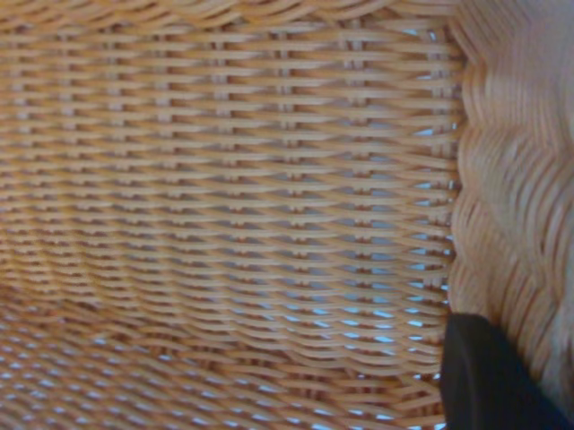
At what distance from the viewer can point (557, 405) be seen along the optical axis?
110 mm

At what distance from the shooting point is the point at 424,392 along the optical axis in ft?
0.606

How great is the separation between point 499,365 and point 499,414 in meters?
0.017

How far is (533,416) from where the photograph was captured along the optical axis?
0.089 meters

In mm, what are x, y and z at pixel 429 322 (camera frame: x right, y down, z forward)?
(49, 35, 183)

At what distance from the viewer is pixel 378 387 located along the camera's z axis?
0.189 metres

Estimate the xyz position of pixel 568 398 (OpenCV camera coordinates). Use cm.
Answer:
(5.5, 3.5, 10.7)

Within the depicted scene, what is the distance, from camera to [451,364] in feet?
0.359

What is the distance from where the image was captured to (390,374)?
7.57 inches

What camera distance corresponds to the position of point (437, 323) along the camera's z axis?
182mm

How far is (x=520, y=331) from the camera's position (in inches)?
4.67
